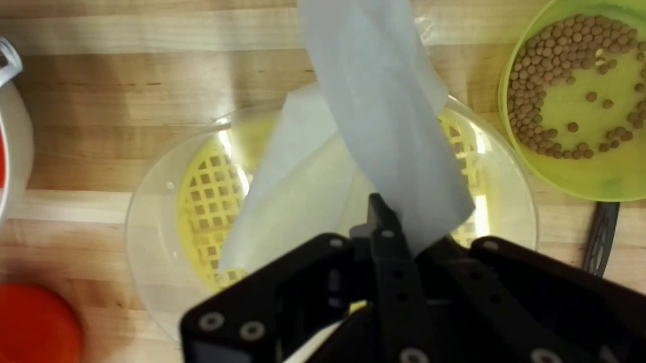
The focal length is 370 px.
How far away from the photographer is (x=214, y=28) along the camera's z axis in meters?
0.26

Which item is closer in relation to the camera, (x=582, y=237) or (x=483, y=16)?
(x=483, y=16)

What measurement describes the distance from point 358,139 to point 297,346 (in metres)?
0.09

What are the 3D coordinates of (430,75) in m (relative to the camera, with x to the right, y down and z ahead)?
(0.050, -0.050, 0.173)

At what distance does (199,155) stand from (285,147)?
0.10 meters

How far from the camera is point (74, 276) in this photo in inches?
12.88

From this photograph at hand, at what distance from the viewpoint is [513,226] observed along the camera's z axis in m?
0.25

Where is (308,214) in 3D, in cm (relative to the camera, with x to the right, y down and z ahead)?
(-0.8, 1.7, 19.2)

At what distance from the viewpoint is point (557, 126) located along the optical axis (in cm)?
23.9

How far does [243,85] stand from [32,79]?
0.17m

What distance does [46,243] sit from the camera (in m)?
0.32

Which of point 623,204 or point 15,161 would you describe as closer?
point 15,161

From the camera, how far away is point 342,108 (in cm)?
16.9

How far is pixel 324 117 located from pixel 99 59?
197 mm

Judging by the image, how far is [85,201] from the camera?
0.31 meters

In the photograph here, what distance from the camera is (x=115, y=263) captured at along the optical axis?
12.54 inches

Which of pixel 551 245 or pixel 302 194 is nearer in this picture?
pixel 302 194
